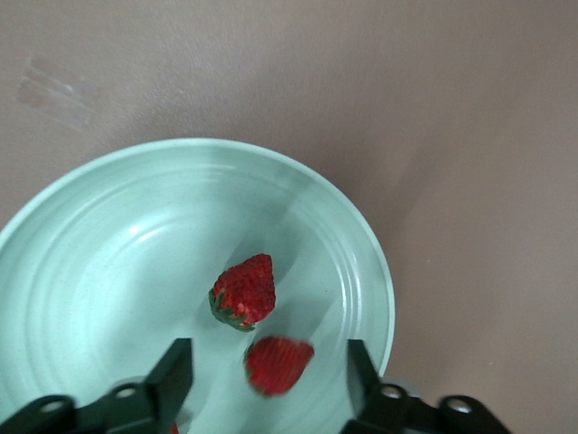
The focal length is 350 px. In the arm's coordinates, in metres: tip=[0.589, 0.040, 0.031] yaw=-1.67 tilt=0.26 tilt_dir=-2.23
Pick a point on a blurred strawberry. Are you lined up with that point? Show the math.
Blurred strawberry: at (278, 363)
Going straight down, the gripper lands at: (261, 322)
Offset right in the picture ~ 0.007 m
Offset up in the picture ~ -0.018 m
Picture right, in the arm's axes = (cos(yaw), sin(yaw)) = (cos(-1.67), sin(-1.67)) = (-0.099, -0.995)
Picture up, in the arm's axes = (-sin(yaw), cos(yaw)) = (0.995, -0.099)
Move = offset right * picture right + offset up * picture up = 0.007 * (-0.099, -0.995) + (-0.018) * (0.995, -0.099) = (-0.019, -0.005) m
Target = tip + move = (0.589, 0.040) + (-0.019, -0.005) = (0.570, 0.035) m
Distance to move = sqrt((-0.019)**2 + (-0.005)**2) = 0.01965 m
Lined up (within 0.02 m)? 0.01965 < 0.02, so yes
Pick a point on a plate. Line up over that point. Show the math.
Plate: at (108, 227)
Going straight down, the gripper lands at: (261, 322)
Offset right in the picture ~ -0.071 m
Offset up in the picture ~ 0.058 m
Picture right, in the arm's axes = (cos(yaw), sin(yaw)) = (cos(-1.67), sin(-1.67)) = (-0.099, -0.995)
Picture up, in the arm's axes = (-sin(yaw), cos(yaw)) = (0.995, -0.099)
Move = offset right * picture right + offset up * picture up = -0.071 * (-0.099, -0.995) + 0.058 * (0.995, -0.099) = (0.065, 0.065) m
Target = tip + move = (0.589, 0.040) + (0.065, 0.065) = (0.654, 0.105) m
Distance to move = sqrt(0.065**2 + 0.065**2) = 0.092 m
Lined up already (within 0.02 m)? 0.092 >= 0.02, so no
